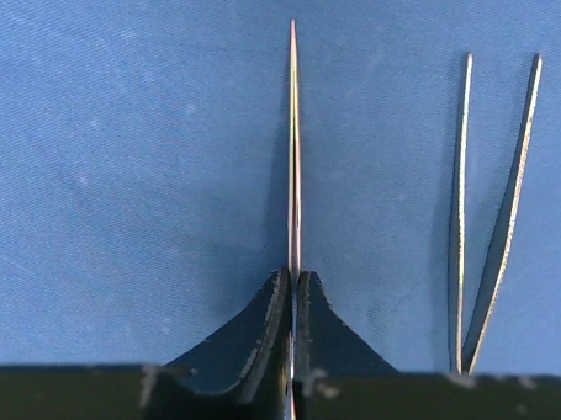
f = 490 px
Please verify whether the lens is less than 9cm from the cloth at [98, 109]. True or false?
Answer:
False.
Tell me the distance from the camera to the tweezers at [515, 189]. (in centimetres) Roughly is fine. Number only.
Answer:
15
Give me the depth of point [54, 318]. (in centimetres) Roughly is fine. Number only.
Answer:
16
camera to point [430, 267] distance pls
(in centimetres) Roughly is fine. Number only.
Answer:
16
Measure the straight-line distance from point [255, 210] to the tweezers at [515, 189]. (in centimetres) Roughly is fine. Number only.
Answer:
8
